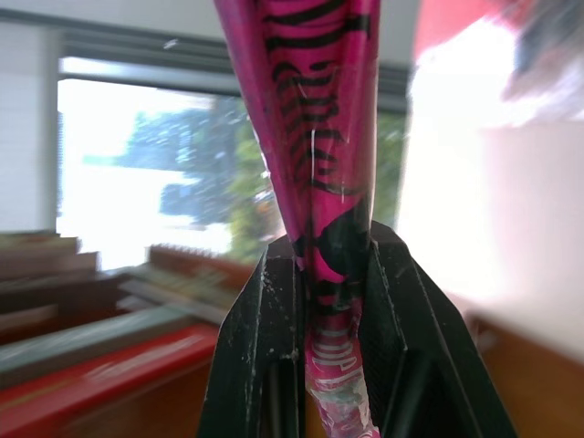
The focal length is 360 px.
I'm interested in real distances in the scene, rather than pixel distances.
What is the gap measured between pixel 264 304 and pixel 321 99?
37 mm

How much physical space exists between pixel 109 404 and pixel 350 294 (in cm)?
16.1

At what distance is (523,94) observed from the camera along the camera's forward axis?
371mm

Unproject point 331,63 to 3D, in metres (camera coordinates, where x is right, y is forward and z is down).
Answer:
(0.006, 0.058, -0.025)

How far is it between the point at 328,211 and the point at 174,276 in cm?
39.3

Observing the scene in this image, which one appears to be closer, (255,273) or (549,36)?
(255,273)

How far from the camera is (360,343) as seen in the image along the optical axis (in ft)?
0.27

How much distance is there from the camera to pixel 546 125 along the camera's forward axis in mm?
345

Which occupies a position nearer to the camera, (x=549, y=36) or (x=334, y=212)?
(x=334, y=212)

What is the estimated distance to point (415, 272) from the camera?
6.8cm

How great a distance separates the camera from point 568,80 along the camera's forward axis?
1.051ft

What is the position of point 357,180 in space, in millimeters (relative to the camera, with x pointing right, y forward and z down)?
(11, 64, -7)

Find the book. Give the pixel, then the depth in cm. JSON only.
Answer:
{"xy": [119, 367], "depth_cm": 19.9}

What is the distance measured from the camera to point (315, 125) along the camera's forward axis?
61mm

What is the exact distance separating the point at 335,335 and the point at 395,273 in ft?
0.08

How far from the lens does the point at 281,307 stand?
0.205 feet

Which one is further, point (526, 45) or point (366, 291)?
point (526, 45)

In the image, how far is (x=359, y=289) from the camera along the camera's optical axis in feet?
0.24
